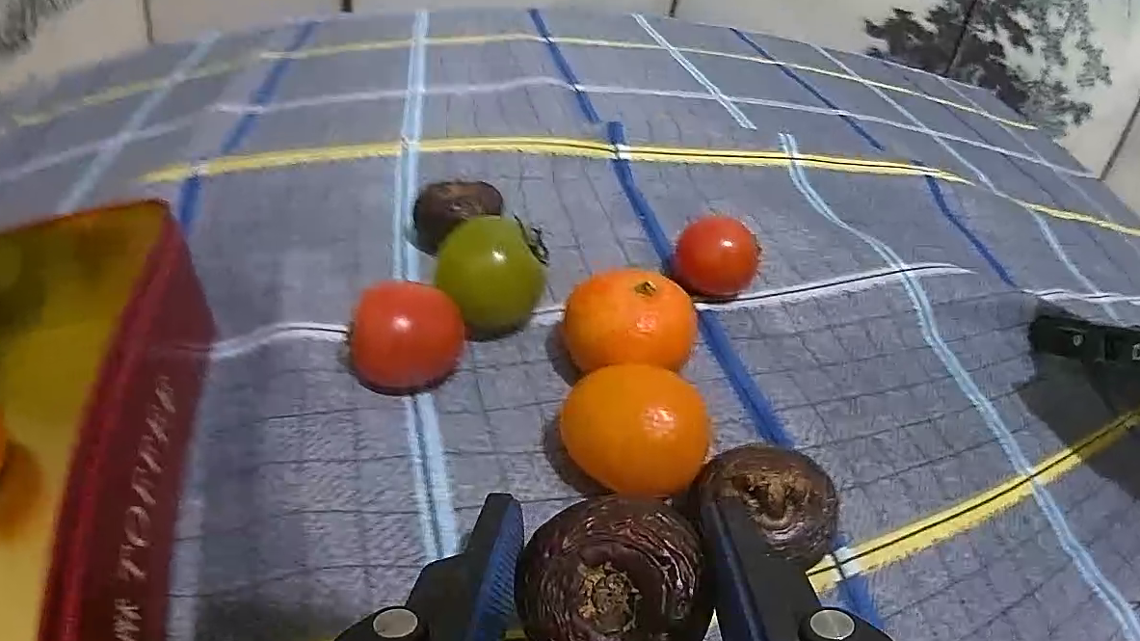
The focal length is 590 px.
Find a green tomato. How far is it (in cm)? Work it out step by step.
Location: (490, 273)
Edges: (460, 223), (530, 316)
Apparent size = √((530 − 460)² + (316 − 223)²) = 116 px
Physical size ≈ 3.8 cm
Depth = focal length × physical size / apparent size = 590 × 3.8 / 116 = 19.3 cm
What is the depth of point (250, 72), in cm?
33.7
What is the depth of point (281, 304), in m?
0.189
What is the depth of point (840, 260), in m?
0.256
